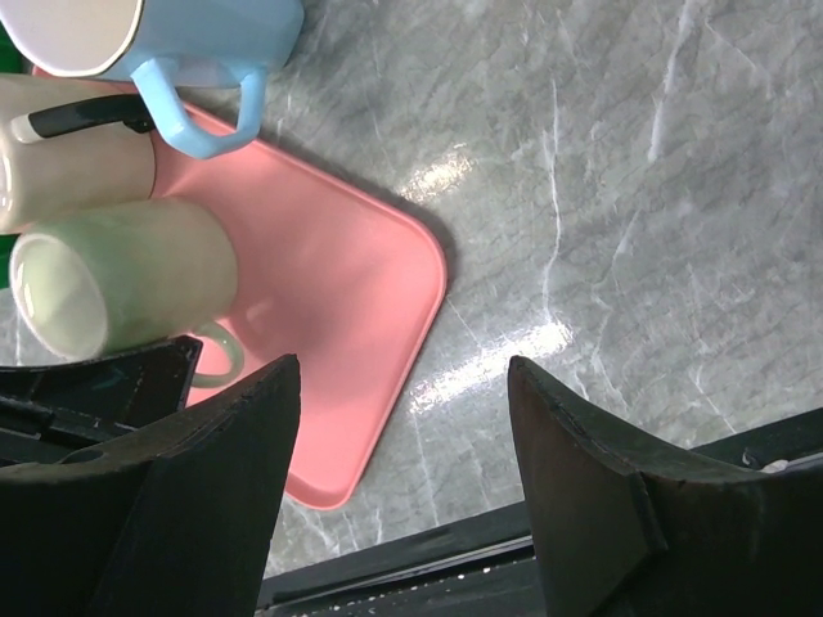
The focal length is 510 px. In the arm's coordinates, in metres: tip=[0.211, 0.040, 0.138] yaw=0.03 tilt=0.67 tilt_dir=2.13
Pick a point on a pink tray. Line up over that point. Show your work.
Pink tray: pixel (343, 275)
Spot straight below the gripper: (508, 269)
Offset right in the image: about -0.096 m
Offset up in the image: about -0.011 m
Image right, in the arm's axes = (cos(yaw), sin(yaw)) = (cos(0.03), sin(0.03)) = (1.000, 0.030)
Image up, in the arm's axes = (-sin(yaw), cos(yaw)) = (-0.030, 1.000)
Move = offset right * image right + offset up * image up = -0.096 * (1.000, 0.030) + (-0.011) * (-0.030, 1.000) = (-0.096, -0.014) m
Target = tip + move = (0.211, 0.040) + (-0.096, -0.014) = (0.115, 0.026) m
Length of the move = sqrt((-0.096)^2 + (-0.014)^2) = 0.097 m
Lined up before the move (within 0.02 m)? 0.097 >= 0.02, so no
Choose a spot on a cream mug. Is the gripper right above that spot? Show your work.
Cream mug: pixel (75, 144)
Spot straight below the gripper: (508, 269)
Offset right in the image: about -0.224 m
Offset up in the image: about 0.065 m
Image right, in the arm's axes = (cos(yaw), sin(yaw)) = (cos(0.03), sin(0.03)) = (1.000, 0.030)
Image up, in the arm's axes = (-sin(yaw), cos(yaw)) = (-0.030, 1.000)
Move = offset right * image right + offset up * image up = -0.224 * (1.000, 0.030) + 0.065 * (-0.030, 1.000) = (-0.226, 0.058) m
Target = tip + move = (0.211, 0.040) + (-0.226, 0.058) = (-0.015, 0.098) m
Length of the move = sqrt((-0.226)^2 + 0.058^2) = 0.233 m
Lined up (within 0.02 m)? 0.233 >= 0.02, so no
